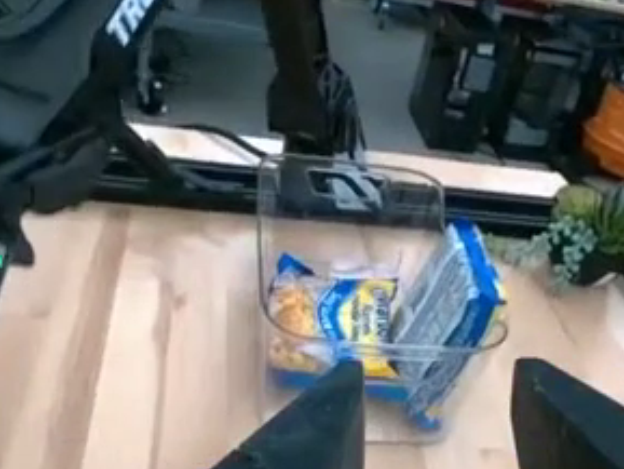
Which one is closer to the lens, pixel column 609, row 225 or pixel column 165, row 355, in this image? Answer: pixel column 165, row 355
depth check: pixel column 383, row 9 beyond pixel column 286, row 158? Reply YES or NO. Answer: YES
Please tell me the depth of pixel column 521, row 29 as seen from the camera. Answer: 2.98 metres
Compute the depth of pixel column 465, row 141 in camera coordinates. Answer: 3.10 metres
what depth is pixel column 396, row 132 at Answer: 3.10 metres
